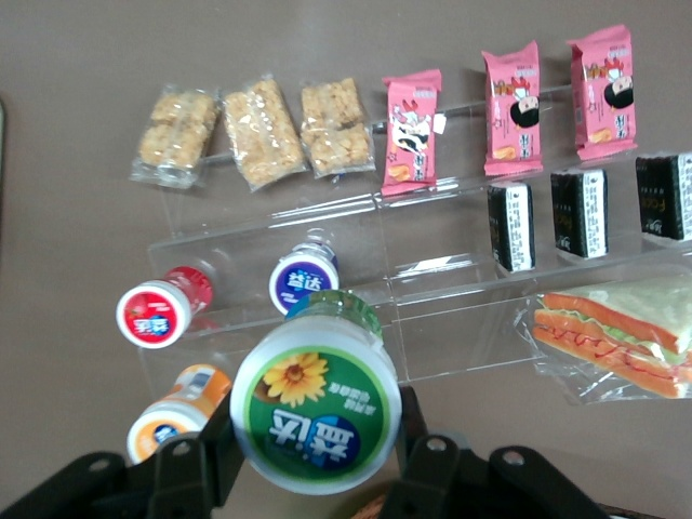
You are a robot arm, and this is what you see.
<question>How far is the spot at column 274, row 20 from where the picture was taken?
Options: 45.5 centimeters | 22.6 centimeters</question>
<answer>45.5 centimeters</answer>
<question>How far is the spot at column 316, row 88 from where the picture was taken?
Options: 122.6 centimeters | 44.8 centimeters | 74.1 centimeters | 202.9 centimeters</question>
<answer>44.8 centimeters</answer>
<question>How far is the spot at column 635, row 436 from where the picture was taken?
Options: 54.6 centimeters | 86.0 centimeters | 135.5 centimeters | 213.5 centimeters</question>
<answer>54.6 centimeters</answer>
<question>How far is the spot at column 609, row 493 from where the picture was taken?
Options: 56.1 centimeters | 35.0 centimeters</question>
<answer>56.1 centimeters</answer>
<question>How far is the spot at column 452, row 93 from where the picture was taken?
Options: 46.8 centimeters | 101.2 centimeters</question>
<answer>46.8 centimeters</answer>
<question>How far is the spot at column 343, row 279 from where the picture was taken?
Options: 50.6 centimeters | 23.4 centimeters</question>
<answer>50.6 centimeters</answer>
